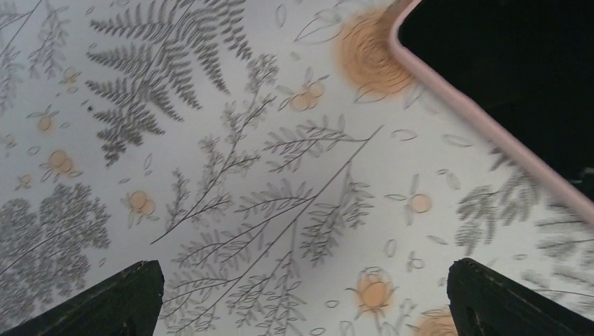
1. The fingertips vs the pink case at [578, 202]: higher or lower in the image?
The fingertips are lower in the image.
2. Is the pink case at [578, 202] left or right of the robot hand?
The pink case at [578, 202]? right.
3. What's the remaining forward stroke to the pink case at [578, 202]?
0.044m from the fingertips.
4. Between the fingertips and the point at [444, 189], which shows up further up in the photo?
In the photo, the point at [444, 189] appears further up.
